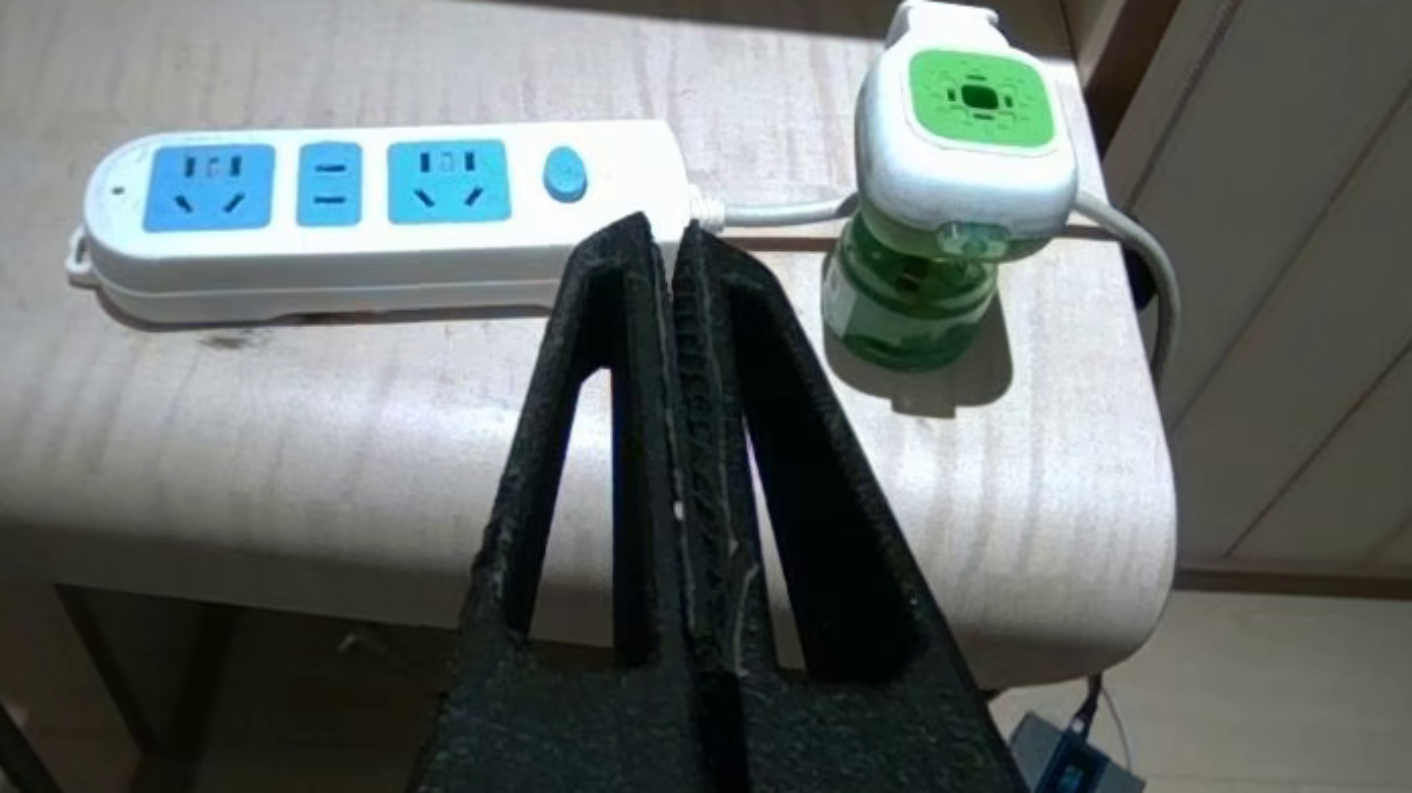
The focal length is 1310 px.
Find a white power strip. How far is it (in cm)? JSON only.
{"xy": [380, 211], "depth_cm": 37.0}
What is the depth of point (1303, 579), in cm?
118.2
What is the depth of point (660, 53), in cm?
45.9
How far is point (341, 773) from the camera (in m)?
1.090
